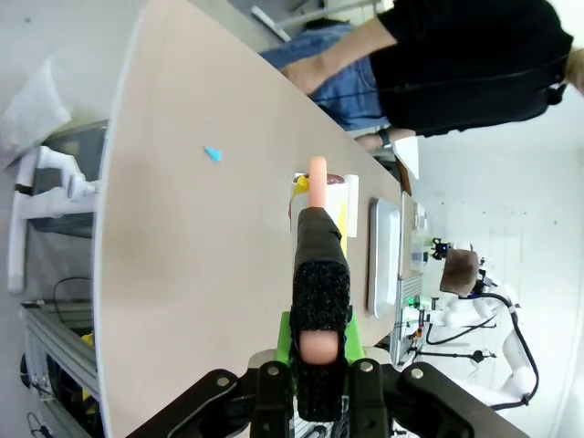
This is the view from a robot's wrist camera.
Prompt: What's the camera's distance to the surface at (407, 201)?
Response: ~88.6 inches.

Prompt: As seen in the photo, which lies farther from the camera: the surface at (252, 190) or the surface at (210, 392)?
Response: The surface at (252, 190).

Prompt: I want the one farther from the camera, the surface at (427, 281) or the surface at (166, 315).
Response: The surface at (427, 281).

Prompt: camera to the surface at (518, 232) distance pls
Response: ~122.2 inches.

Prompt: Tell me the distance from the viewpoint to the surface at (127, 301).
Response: ~11.5 inches.

